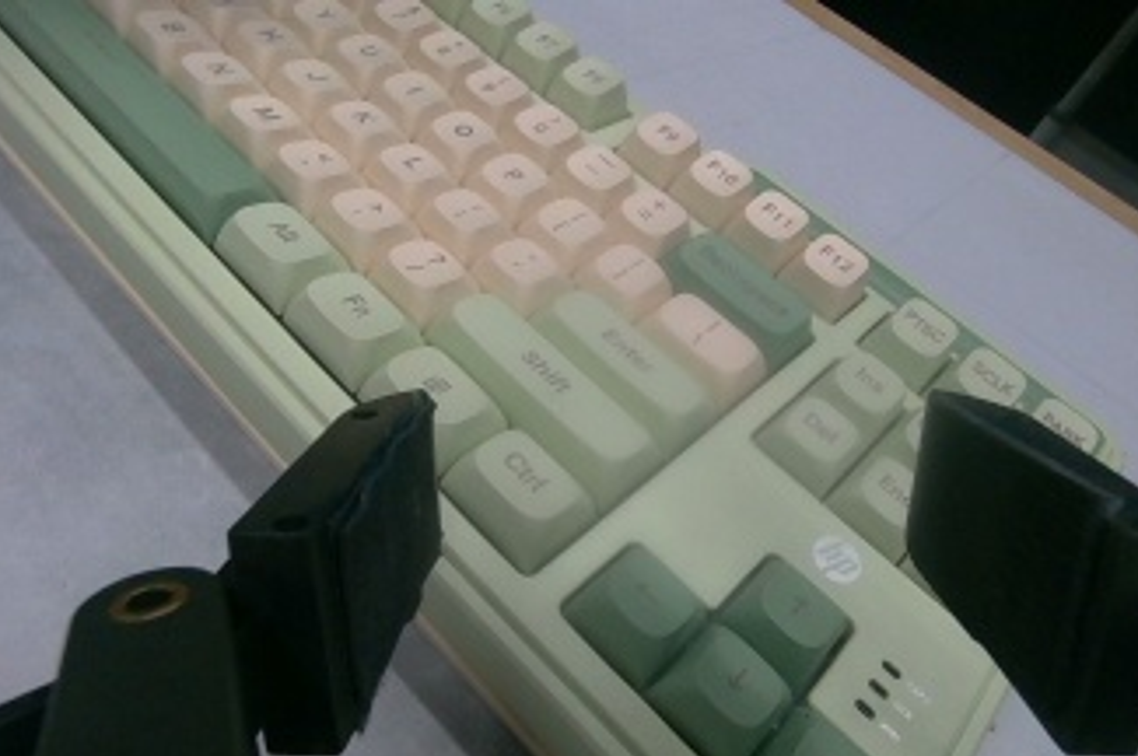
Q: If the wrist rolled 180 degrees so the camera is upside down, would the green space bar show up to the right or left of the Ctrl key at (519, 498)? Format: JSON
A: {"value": "right"}
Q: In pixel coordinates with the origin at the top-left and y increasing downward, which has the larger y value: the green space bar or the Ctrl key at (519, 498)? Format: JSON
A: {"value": "the Ctrl key"}
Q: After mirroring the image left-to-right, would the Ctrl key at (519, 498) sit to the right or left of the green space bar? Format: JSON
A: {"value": "left"}
